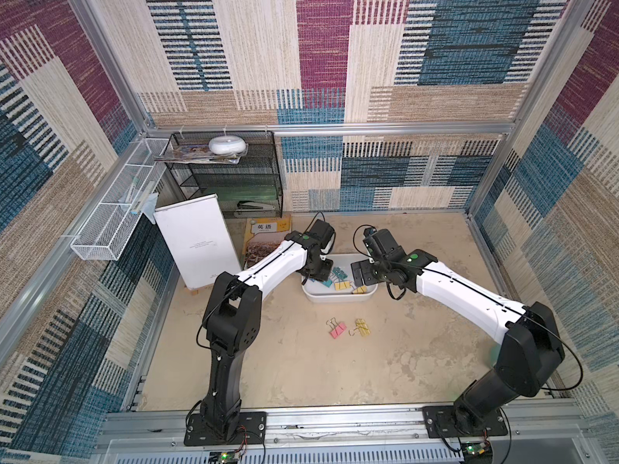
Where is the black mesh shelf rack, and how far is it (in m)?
(249, 188), 1.115 m
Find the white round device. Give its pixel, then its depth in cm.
(228, 145), 88.1 cm
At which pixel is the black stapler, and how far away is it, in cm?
(245, 204), 112.4 cm
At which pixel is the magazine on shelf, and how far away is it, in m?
(201, 154), 0.917 m
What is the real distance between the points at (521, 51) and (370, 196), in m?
0.634
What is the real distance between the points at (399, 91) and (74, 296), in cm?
101.4
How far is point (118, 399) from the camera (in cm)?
81.7
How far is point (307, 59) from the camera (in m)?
0.807
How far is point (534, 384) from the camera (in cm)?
44.3
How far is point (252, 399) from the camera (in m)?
0.803
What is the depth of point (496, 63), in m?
0.829
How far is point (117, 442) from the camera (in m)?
0.733
